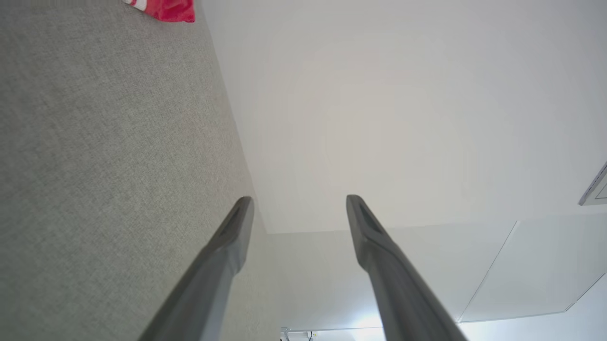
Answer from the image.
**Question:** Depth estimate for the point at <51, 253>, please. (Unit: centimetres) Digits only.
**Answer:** 11.0

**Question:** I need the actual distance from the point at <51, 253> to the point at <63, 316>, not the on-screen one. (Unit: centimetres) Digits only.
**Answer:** 3.5

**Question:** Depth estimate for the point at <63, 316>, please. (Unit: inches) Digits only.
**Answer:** 4.4

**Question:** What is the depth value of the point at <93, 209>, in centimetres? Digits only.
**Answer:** 13.2

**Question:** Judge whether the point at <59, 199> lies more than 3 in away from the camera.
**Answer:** yes

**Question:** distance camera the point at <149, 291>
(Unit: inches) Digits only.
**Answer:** 6.5

